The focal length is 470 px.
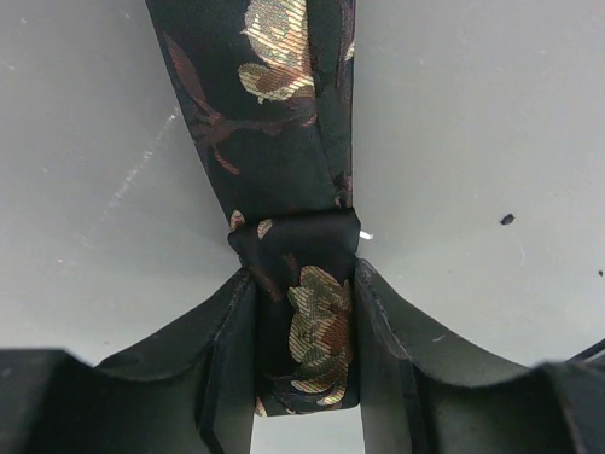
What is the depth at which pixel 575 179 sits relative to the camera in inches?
5.39

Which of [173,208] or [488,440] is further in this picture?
[173,208]

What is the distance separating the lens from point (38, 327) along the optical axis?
16.5 cm

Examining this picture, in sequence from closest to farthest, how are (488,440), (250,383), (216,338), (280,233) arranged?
(488,440) < (216,338) < (250,383) < (280,233)

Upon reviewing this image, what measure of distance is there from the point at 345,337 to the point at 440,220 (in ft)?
0.150

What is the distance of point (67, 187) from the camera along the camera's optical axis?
0.420ft

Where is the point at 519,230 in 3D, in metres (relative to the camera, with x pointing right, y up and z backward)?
(0.069, -0.001, -0.149)

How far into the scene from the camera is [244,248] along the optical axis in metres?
0.133

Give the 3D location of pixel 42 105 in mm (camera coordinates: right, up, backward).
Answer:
(-63, 29, -112)

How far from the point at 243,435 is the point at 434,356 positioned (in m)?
0.046

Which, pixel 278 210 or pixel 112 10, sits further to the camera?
pixel 278 210

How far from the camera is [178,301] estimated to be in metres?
0.160

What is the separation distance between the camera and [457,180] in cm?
13.5

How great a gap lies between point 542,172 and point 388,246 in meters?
0.050

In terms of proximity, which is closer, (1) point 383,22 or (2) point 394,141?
(1) point 383,22

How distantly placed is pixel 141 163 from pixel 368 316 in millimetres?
72

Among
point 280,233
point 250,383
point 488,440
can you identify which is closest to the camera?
point 488,440

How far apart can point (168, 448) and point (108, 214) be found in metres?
0.091

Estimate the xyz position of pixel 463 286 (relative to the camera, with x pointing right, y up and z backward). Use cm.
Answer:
(5.6, -2.1, -16.4)

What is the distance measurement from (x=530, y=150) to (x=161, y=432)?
0.118 meters

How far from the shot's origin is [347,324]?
0.438 ft

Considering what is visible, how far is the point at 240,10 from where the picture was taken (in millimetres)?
95

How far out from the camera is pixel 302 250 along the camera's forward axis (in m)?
0.129
